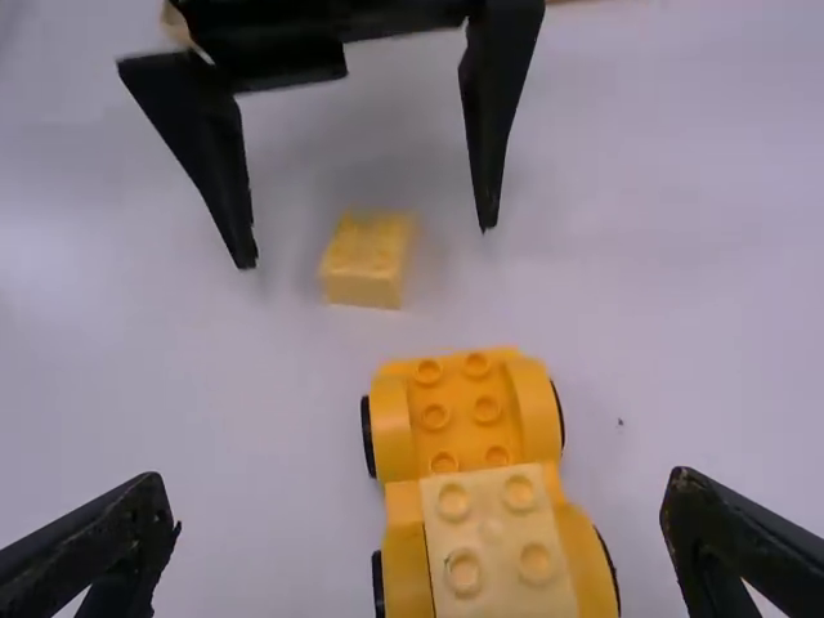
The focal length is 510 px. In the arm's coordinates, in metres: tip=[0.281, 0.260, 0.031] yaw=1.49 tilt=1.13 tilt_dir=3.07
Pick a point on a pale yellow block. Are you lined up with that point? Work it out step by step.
Pale yellow block: pixel (501, 560)
Going straight down, the gripper lands at: (421, 541)
Error right in the picture: about 0.017 m
Error up in the picture: about -0.005 m
Picture right, in the arm's axes = (cos(yaw), sin(yaw)) = (cos(1.49), sin(1.49)) = (0.081, 0.997)
Picture up, in the arm's axes = (-sin(yaw), cos(yaw)) = (-0.997, 0.081)
Move = error right * picture right + error up * picture up = 0.017 * (0.081, 0.997) + (-0.005) * (-0.997, 0.081) = (0.006, 0.017) m
New position = tip + move = (0.281, 0.260) + (0.006, 0.017) = (0.287, 0.277) m
Distance to move = sqrt(0.006^2 + 0.017^2) = 0.018 m
Lined up (within 0.02 m)? 0.018 < 0.02, so yes
